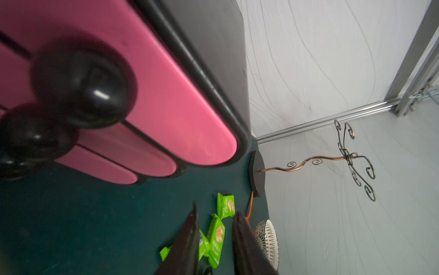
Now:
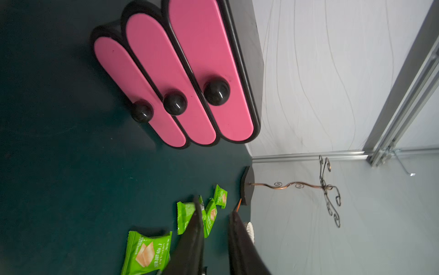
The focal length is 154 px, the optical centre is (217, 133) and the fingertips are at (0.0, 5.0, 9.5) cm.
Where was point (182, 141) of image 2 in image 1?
[132, 179]
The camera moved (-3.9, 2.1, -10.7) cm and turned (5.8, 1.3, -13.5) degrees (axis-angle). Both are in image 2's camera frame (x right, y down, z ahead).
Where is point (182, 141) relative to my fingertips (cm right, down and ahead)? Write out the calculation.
Same point in image 1: (132, 179)
Lens distortion: small
Corrected for the turn = (132, 179) rotated by (-5.8, -1.3, 13.5) degrees = (114, 174)
Parallax in x = 114 - 182 = -68 px
Pixels from centre = 114 - 217 = -103 px
Depth = (focal length · move right - pixels from centre · move ahead) / parallax = (154 · (-3.9) - (-103) · (-10.7)) / (-68) = (-600.6 - 1102.1) / (-68) = -1702.7 / (-68) = 25.0 cm
Right of the camera = (x - centre x) · depth / focal length = (182 - 217) · 25.0 / 154 = -5.7 cm
Down from the camera = (y - centre y) · depth / focal length = (141 - 133) · 25.0 / 154 = 1.3 cm
From the fingertips = (right, down, depth) - fingertips = (-5.7, 1.3, 25.0) - (0.0, 5.0, 9.5) = (-5.7, -3.7, 15.5) cm
Between the fingers? no
